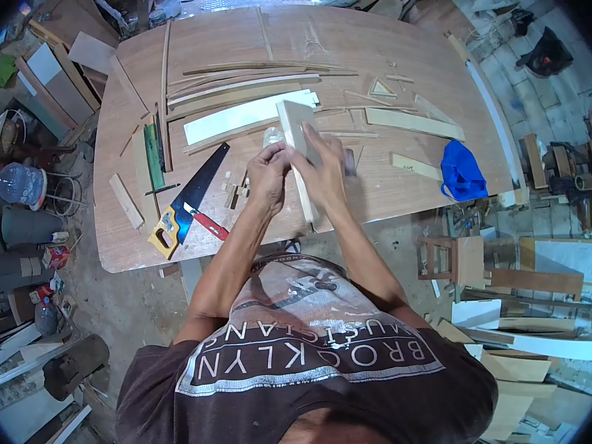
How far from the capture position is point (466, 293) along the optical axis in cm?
156.2

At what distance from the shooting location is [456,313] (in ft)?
5.27

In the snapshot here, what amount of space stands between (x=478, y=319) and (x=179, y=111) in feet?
8.38

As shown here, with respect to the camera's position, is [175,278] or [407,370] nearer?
[407,370]

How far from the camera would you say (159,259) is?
0.65m

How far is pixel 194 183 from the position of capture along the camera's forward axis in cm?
67.9

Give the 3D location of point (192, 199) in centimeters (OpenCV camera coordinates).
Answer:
(-32.8, -7.4, 67.2)

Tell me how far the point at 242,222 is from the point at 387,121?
737mm

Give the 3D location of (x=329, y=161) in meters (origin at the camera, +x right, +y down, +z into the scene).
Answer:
(0.054, -0.095, 0.349)

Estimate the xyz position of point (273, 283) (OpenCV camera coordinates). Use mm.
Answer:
(-37, 103, 368)

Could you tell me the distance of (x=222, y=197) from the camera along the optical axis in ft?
2.27

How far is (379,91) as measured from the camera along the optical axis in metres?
0.80

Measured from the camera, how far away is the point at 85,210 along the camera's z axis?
124.0 cm

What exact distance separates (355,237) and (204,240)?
502mm

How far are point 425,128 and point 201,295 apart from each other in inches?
39.13

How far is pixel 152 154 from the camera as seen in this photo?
660 mm

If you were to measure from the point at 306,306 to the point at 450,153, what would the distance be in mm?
895

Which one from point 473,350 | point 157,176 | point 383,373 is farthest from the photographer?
point 473,350

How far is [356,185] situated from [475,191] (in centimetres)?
51.4

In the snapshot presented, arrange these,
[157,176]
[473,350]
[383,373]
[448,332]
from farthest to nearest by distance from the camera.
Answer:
[448,332] → [473,350] → [157,176] → [383,373]

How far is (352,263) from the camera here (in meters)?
0.38

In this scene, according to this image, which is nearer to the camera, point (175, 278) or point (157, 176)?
point (157, 176)
